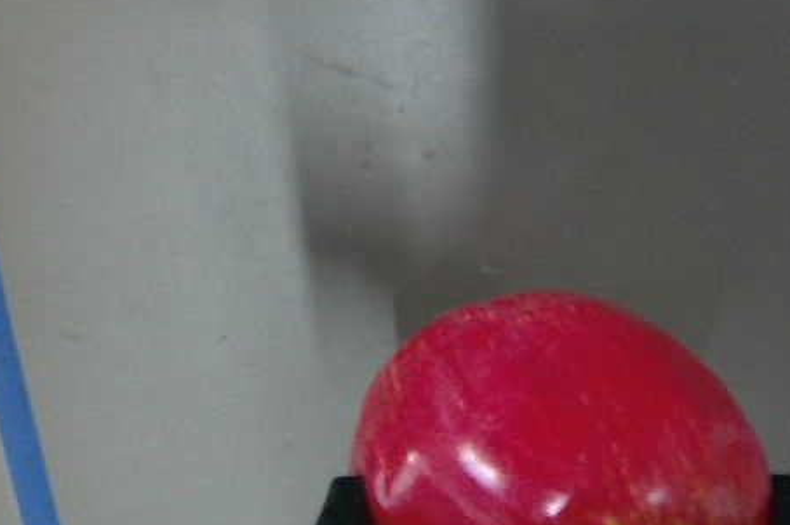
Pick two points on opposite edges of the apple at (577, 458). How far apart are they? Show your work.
Actual size ≈ 7.4 cm
Opposite edges: (352, 458), (764, 458)
Apparent size = 764 - 352 = 412 px
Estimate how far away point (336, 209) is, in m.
0.189
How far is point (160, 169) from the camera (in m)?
0.186
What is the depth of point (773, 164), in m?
0.186
